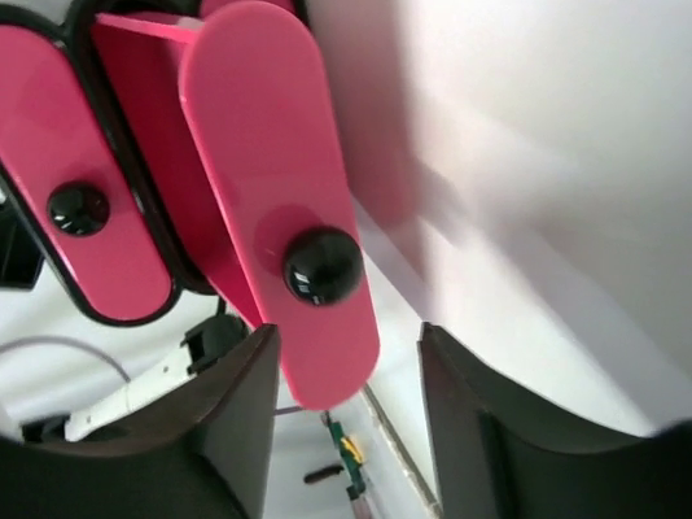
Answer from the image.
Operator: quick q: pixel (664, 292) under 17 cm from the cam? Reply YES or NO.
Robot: YES.
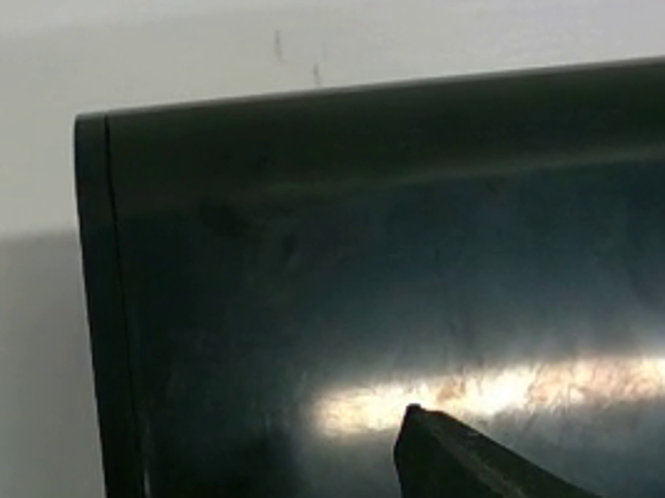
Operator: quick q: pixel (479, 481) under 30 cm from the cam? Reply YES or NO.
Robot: YES.
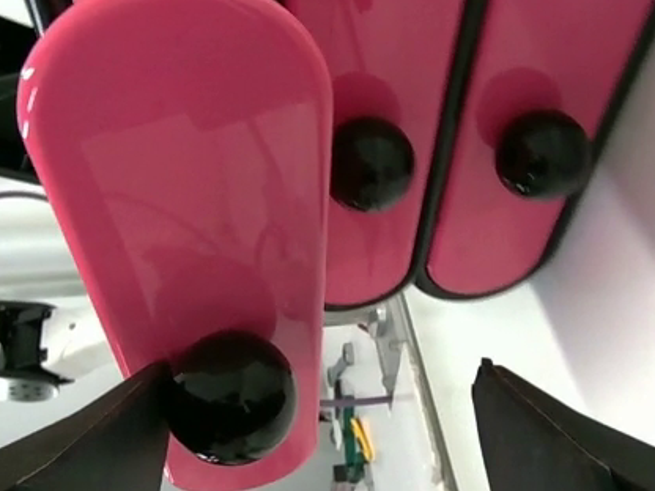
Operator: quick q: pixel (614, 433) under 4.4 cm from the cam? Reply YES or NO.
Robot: NO.
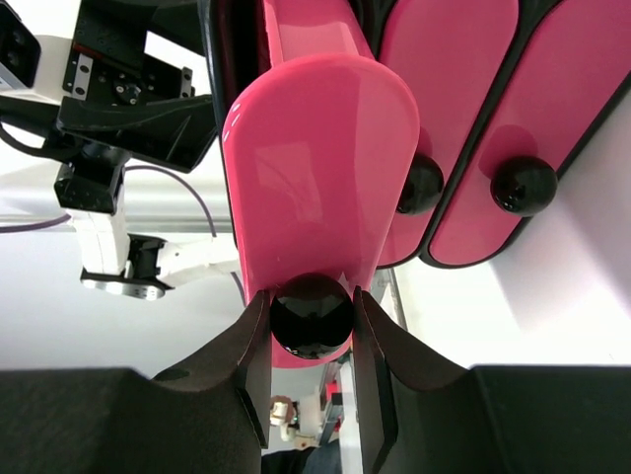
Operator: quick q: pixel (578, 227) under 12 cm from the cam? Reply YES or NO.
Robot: NO.
